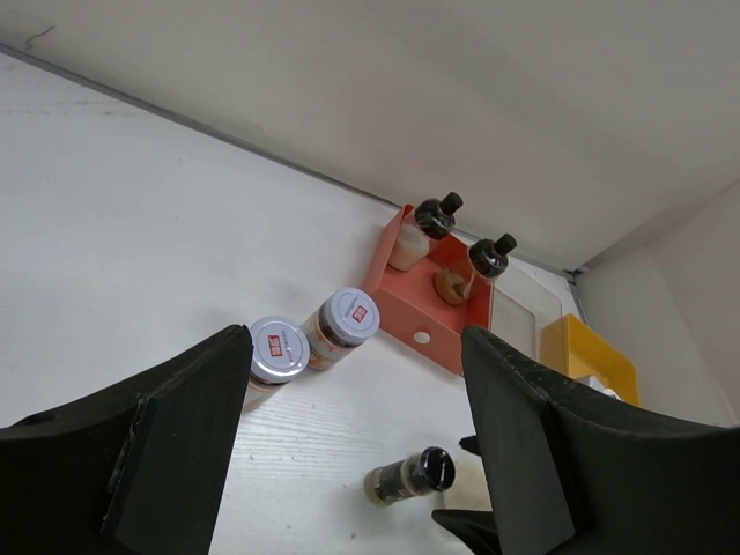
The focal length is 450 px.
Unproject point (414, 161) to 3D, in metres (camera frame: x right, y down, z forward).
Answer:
(0.066, -0.196, 0.720)

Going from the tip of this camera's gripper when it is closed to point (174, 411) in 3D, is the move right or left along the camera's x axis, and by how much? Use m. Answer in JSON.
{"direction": "left", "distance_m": 0.034}

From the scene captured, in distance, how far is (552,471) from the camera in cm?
7.6

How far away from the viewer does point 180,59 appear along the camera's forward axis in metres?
0.554

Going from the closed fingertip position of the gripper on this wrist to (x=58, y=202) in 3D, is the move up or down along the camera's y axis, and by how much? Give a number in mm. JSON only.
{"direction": "up", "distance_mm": 99}

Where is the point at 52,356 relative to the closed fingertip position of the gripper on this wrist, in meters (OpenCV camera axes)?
(-0.271, 0.047, 0.238)

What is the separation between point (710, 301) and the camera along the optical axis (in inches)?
32.32

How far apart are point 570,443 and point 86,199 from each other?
1.764 feet

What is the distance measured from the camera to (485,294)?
2.317 ft

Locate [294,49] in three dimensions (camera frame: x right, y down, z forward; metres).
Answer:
(-0.097, -0.290, 0.555)

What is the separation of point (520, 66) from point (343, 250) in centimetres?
34.3

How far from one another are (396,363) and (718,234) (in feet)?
2.271

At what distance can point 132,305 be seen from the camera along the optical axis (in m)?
0.446

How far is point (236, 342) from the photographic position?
13.2 centimetres

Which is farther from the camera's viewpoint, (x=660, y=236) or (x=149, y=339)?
(x=660, y=236)

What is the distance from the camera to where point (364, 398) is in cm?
54.5

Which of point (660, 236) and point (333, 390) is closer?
point (333, 390)

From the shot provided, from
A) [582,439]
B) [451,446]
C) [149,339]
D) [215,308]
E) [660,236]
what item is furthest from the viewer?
[660,236]

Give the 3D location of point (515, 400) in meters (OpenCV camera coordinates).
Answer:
(0.030, 0.025, 0.095)

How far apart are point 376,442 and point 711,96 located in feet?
2.263

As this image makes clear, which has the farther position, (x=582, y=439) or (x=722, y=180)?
(x=722, y=180)

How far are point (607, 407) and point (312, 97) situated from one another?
61.1 cm

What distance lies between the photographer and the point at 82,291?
427 millimetres

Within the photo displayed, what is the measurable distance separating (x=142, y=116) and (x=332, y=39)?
0.851ft

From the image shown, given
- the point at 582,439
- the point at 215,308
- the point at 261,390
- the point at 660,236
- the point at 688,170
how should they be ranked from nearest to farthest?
the point at 582,439 → the point at 261,390 → the point at 215,308 → the point at 688,170 → the point at 660,236

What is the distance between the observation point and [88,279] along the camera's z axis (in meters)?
0.435

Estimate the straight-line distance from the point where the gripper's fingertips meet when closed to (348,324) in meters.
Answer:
0.318
